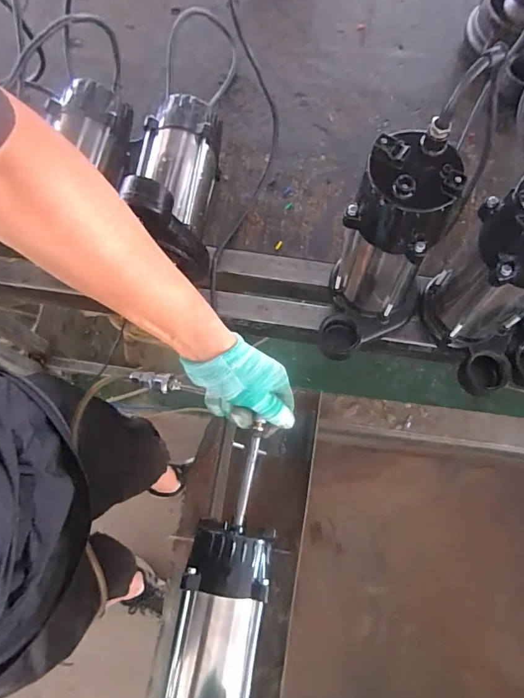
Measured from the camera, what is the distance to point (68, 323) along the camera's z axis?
1.463 m

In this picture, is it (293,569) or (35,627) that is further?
(293,569)

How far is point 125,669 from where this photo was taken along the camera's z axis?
3.550ft

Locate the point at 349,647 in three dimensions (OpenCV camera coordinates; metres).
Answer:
(0.138, 0.469, 0.608)

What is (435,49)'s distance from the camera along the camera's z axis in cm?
69.6

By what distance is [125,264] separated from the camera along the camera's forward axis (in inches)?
15.04

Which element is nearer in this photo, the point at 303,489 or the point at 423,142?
the point at 423,142

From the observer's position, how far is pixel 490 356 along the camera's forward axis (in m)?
0.507

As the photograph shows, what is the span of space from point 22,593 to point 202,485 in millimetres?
207

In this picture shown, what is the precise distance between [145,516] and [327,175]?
1.032 metres

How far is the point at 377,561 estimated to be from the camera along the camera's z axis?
61.6 centimetres

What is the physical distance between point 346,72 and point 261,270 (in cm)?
37.9

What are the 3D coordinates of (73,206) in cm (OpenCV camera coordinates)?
(-14.4, -10.8, 35.2)

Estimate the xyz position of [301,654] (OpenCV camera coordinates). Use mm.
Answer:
(62, 482, 614)

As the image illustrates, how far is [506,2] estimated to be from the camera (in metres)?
0.657

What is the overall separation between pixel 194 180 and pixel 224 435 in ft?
1.126

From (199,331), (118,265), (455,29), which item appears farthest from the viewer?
(455,29)

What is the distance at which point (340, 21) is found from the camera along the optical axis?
75.0cm

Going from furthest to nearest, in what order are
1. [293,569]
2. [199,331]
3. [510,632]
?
[510,632]
[293,569]
[199,331]

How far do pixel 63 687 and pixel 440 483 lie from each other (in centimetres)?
117.3

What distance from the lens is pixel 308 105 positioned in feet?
2.323

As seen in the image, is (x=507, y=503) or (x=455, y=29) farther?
(x=455, y=29)

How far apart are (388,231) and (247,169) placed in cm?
34.4
